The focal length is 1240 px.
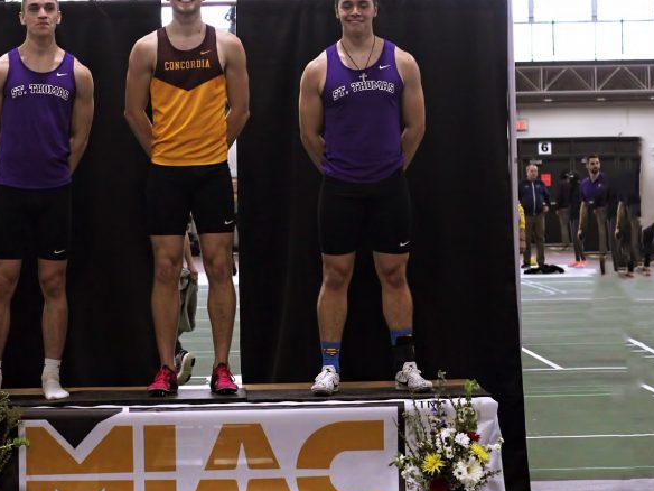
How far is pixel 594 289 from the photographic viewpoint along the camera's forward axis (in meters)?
19.5

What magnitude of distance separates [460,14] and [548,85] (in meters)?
24.4

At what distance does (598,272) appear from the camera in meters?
23.1

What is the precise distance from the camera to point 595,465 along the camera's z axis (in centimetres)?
739

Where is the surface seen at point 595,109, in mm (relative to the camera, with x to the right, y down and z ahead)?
(7046, -3585, 33228)

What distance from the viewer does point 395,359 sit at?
6284 millimetres

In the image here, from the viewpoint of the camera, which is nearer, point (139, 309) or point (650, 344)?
point (139, 309)

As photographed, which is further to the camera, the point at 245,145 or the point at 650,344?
the point at 650,344

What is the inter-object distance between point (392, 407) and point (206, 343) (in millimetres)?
7884

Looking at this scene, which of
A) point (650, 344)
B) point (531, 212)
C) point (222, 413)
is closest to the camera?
point (222, 413)

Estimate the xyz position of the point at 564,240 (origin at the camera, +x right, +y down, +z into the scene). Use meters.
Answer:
(6.29, -0.13, 33.33)

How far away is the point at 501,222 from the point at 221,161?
4.91 feet

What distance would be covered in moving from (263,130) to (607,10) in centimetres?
2383

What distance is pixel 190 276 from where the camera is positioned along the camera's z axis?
6.94 m

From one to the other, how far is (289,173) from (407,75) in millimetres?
795

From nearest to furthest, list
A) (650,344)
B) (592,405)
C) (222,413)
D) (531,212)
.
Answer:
(222,413) → (592,405) → (650,344) → (531,212)

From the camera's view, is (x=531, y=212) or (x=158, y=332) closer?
(x=158, y=332)

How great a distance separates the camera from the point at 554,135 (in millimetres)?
33399

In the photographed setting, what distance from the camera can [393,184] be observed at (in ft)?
20.1

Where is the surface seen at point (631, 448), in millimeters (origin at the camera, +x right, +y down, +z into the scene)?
(1884, 1264, 7833)

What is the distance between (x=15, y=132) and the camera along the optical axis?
589 centimetres

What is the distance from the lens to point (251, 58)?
6.33 m

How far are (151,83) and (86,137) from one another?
1.38 ft
